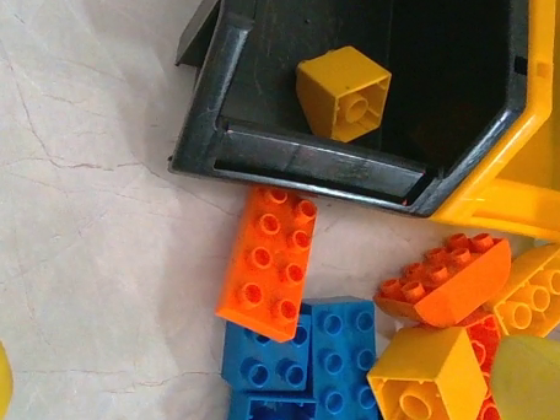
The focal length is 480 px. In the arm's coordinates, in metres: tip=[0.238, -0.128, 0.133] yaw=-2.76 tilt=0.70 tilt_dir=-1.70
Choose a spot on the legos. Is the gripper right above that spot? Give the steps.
Legos: pixel (339, 364)
Going straight down, the gripper lands at: (140, 304)
Error right in the picture ≈ 0.080 m
Error up in the picture ≈ -0.026 m
Picture right, in the arm's axes = (cos(yaw), sin(yaw)) = (cos(-2.76), sin(-2.76)) = (-0.928, -0.372)
Picture up, in the arm's axes = (-sin(yaw), cos(yaw)) = (0.372, -0.928)
Move = error right × picture right + error up × picture up = 0.080 × (-0.928, -0.372) + (-0.026) × (0.372, -0.928) = (-0.084, -0.006) m
New position = tip + move = (0.238, -0.128) + (-0.084, -0.006) = (0.154, -0.134) m
Length of the move = √((-0.084)² + (-0.006)²) = 0.084 m
Lined up (within 0.02 m)? 0.084 ≥ 0.02, so no
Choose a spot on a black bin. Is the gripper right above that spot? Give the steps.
Black bin: pixel (226, 87)
Going straight down, the gripper lands at: (140, 304)
Error right in the picture ≈ 0.015 m
Error up in the picture ≈ 0.075 m
Picture right, in the arm's axes = (cos(yaw), sin(yaw)) = (cos(-2.76), sin(-2.76)) = (-0.928, -0.372)
Picture up, in the arm's axes = (-sin(yaw), cos(yaw)) = (0.372, -0.928)
Move = error right × picture right + error up × picture up = 0.015 × (-0.928, -0.372) + 0.075 × (0.372, -0.928) = (0.014, -0.075) m
New position = tip + move = (0.238, -0.128) + (0.014, -0.075) = (0.252, -0.203) m
Length of the move = √(0.014² + (-0.075)²) = 0.076 m
Lined up (within 0.02 m)? 0.076 ≥ 0.02, so no
